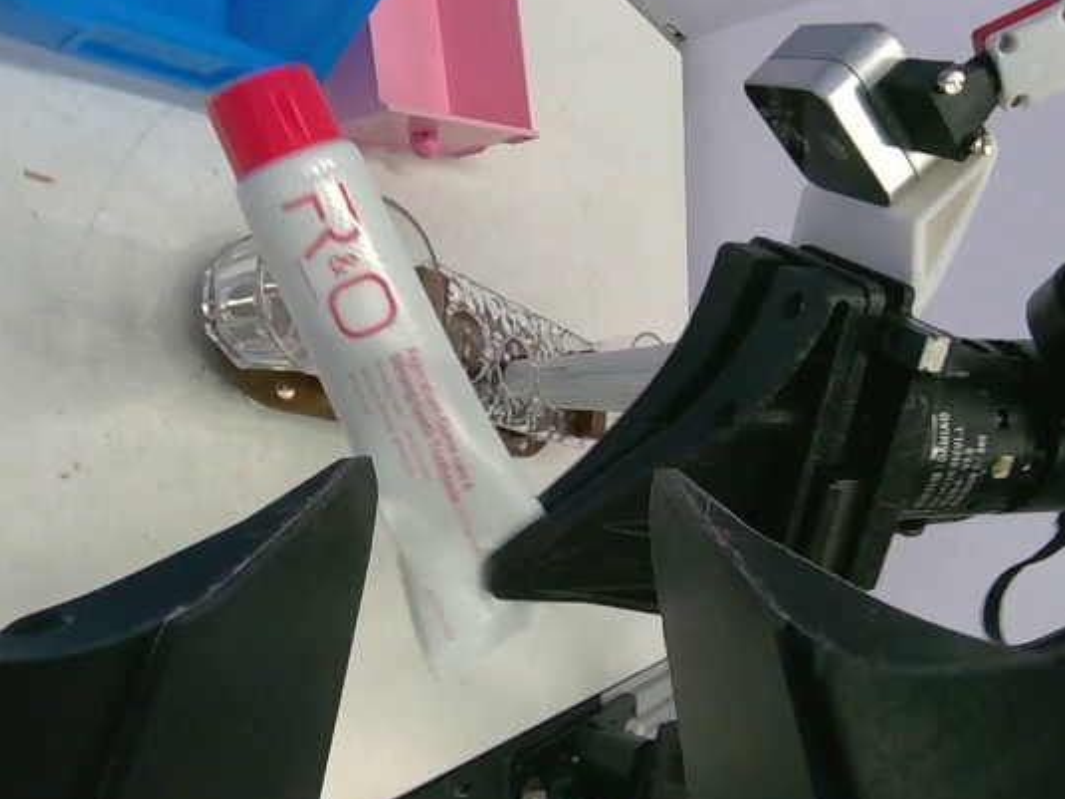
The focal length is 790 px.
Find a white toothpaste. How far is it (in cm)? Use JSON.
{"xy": [456, 497], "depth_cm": 20.6}
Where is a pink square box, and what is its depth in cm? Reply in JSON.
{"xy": [430, 78], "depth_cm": 55.2}
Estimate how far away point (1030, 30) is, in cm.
17.0
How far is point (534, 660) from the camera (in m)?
0.63
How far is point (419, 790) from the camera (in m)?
0.52
